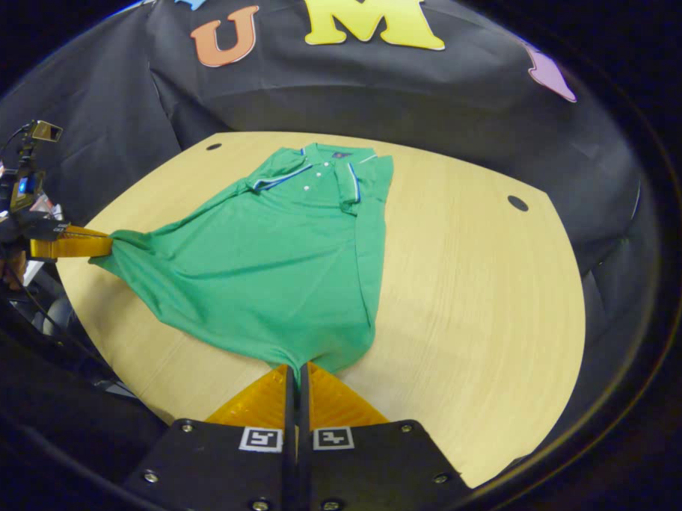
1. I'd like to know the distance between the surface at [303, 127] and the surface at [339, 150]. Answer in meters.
About 0.221 meters
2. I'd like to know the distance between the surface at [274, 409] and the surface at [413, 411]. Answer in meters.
About 0.167 meters
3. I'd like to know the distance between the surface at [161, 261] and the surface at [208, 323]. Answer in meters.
About 0.156 meters
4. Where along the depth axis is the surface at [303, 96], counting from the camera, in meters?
About 0.535 meters
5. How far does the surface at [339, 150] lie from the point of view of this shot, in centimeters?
About 52.6 centimeters
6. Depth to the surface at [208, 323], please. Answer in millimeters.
About 222 millimeters
